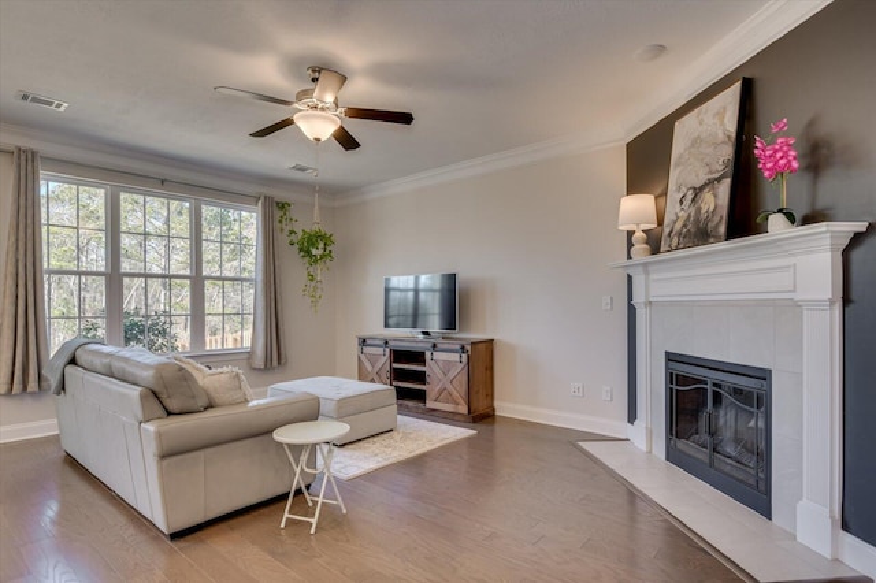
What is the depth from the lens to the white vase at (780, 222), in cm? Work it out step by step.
Edges: (766, 225), (794, 225)
Actual size across the view ≈ 13.7 cm
Apparent size = 794 − 766 = 28 px
Focal length ≈ 470 px
Distance from the camera = focal length × actual size / apparent size = 470 × 13.7 / 28 = 230.0 cm
